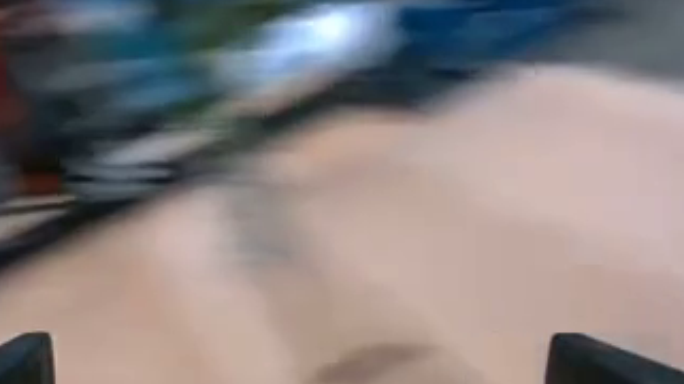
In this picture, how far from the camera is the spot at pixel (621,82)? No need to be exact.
28 inches
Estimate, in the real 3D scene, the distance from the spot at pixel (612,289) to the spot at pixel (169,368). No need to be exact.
12 inches
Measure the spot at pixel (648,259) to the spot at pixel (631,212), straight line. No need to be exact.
2 inches
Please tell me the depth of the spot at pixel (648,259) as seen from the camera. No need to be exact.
19 inches
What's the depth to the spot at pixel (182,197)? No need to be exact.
30 inches
